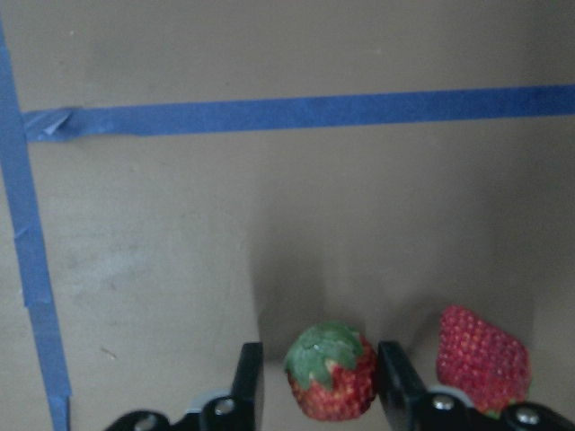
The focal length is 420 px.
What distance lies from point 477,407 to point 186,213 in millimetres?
118

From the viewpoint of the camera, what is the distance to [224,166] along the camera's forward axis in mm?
143

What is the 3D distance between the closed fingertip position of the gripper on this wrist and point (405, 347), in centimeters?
3.4

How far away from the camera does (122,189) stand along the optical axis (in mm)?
144

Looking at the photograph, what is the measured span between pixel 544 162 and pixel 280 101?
0.095 m

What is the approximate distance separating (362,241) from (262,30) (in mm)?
79

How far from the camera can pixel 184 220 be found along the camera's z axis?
5.80 inches

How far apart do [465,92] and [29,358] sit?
18.6cm

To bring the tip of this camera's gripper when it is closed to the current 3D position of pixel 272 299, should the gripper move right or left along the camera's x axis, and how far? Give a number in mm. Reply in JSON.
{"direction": "left", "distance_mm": 18}

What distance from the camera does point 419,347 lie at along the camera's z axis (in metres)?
0.162

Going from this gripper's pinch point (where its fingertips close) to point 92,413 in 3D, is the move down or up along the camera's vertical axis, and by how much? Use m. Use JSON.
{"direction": "down", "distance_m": 0.020}

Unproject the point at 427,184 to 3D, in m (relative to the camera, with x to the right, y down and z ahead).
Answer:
(0.049, -0.011, 0.147)

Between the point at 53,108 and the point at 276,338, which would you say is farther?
the point at 276,338

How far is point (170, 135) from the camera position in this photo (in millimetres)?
140

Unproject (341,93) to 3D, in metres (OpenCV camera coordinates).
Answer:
(0.018, -0.041, 0.138)

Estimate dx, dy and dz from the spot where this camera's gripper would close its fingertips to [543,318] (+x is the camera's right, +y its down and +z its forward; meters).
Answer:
(0.086, -0.018, 0.001)

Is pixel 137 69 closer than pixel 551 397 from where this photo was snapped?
Yes

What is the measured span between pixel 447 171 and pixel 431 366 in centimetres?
7.7

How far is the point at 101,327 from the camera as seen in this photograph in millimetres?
156

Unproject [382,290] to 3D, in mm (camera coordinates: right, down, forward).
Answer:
(35, 27, 156)

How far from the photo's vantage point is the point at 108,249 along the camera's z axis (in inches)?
5.87

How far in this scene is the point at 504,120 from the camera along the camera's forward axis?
142mm

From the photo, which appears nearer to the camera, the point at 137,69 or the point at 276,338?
the point at 137,69

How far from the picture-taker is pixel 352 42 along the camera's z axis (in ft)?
0.441
